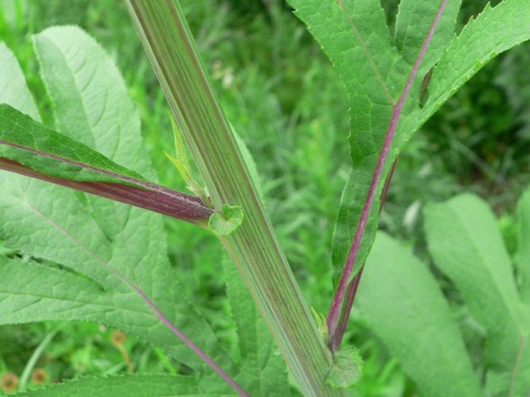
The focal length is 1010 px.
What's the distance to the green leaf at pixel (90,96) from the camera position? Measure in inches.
It's 11 in away.
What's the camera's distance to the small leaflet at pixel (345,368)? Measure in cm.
The small leaflet at pixel (345,368) sits about 23 cm away.
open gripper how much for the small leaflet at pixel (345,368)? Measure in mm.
My estimate is 7 mm.
